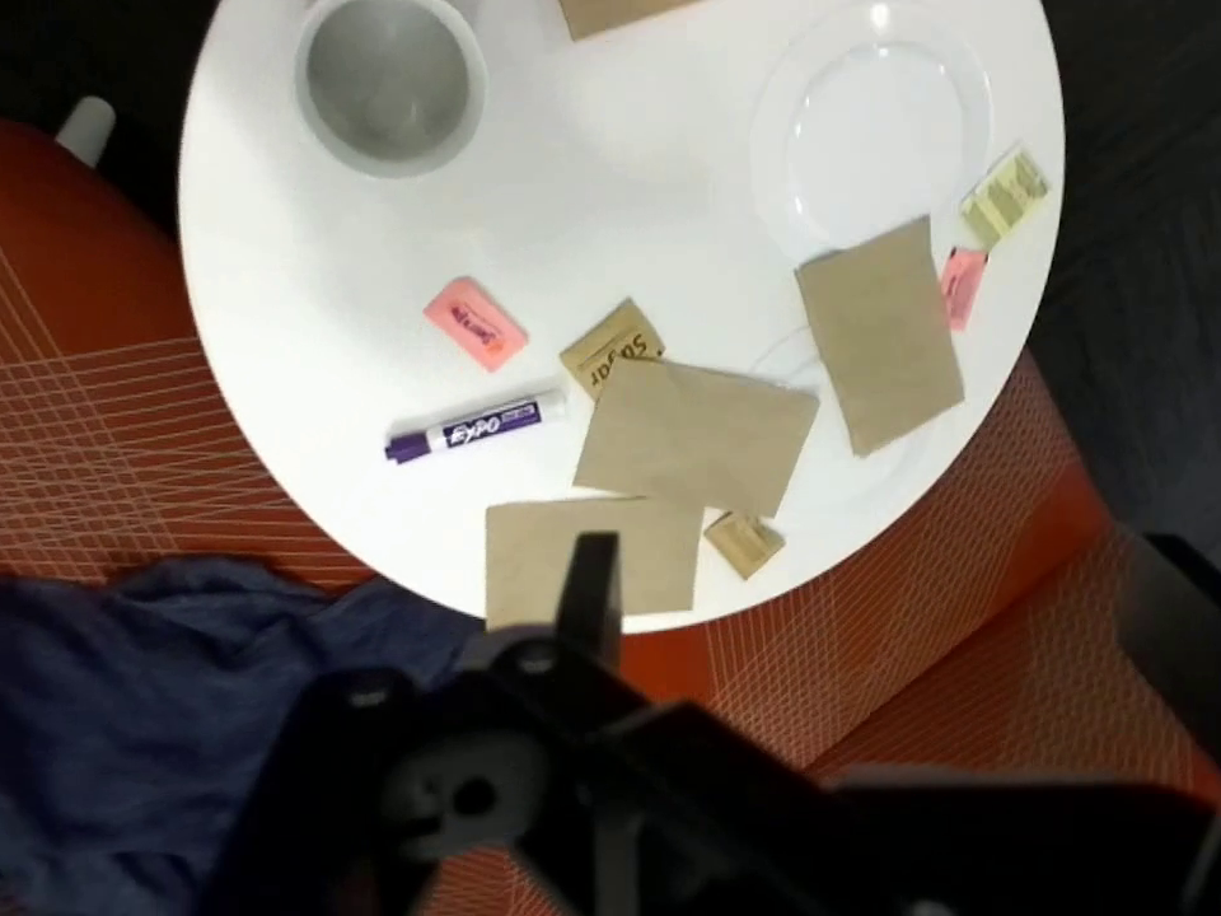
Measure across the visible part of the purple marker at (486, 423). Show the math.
Physical size ≈ 12.4 cm
Edges: (385, 453), (565, 401)
Apparent size = sqrt((565 - 385)^2 + (453 - 401)^2) = 187 px
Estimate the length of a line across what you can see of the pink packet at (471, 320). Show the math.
Physical size ≈ 6.0 cm
Edges: (442, 291), (509, 357)
Apparent size = sqrt((509 - 442)^2 + (357 - 291)^2) = 94 px
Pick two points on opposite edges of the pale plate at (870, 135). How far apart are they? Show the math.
Physical size ≈ 17.4 cm
Edges: (752, 164), (984, 75)
Apparent size = sqrt((984 - 752)^2 + (164 - 75)^2) = 248 px
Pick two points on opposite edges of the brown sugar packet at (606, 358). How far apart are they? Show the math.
Physical size ≈ 6.3 cm
Edges: (579, 381), (649, 323)
Apparent size = sqrt((649 - 579)^2 + (381 - 323)^2) = 91 px
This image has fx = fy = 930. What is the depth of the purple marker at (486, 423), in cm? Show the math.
Depth = focal length * physical size / apparent size = 930 * 12.4 / 187 = 61.7 cm
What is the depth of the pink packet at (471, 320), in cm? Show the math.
Depth = focal length * physical size / apparent size = 930 * 6.0 / 94 = 59.4 cm
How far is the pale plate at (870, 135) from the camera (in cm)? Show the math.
Depth = focal length * physical size / apparent size = 930 * 17.4 / 248 = 65.2 cm
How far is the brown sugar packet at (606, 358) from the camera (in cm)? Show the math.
Depth = focal length * physical size / apparent size = 930 * 6.3 / 91 = 64.4 cm
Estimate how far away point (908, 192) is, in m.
0.66
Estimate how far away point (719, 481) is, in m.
0.72
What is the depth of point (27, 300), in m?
0.75
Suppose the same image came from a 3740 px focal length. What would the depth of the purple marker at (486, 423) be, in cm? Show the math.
Depth = focal length * physical size / apparent size = 3740 * 12.4 / 187 = 248.0 cm
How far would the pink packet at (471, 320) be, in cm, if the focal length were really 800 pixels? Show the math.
Depth = focal length * physical size / apparent size = 800 * 6.0 / 94 = 51.1 cm
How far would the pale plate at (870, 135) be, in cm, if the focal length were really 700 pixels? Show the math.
Depth = focal length * physical size / apparent size = 700 * 17.4 / 248 = 49.1 cm
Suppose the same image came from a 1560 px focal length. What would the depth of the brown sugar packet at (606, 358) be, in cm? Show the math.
Depth = focal length * physical size / apparent size = 1560 * 6.3 / 91 = 108.0 cm
